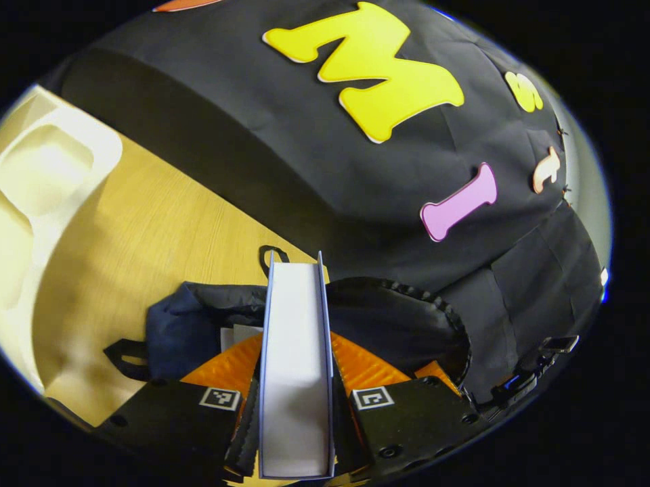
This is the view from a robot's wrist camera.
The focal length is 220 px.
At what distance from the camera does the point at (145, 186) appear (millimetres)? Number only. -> 271
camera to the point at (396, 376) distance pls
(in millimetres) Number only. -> 87
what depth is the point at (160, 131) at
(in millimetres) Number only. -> 271
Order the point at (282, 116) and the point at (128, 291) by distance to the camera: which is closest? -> point at (128, 291)
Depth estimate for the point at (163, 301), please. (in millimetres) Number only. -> 204
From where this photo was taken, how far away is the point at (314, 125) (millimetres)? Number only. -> 351
